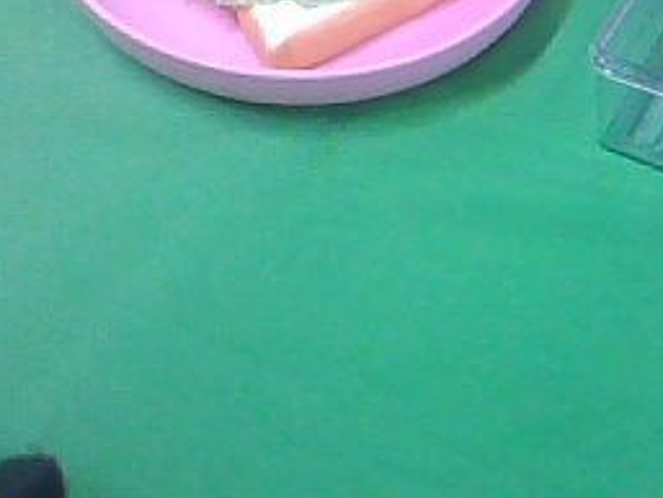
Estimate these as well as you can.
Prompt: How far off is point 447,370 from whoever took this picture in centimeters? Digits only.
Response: 40.9

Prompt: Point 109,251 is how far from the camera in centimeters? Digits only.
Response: 44.7

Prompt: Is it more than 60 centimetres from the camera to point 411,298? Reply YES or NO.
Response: NO

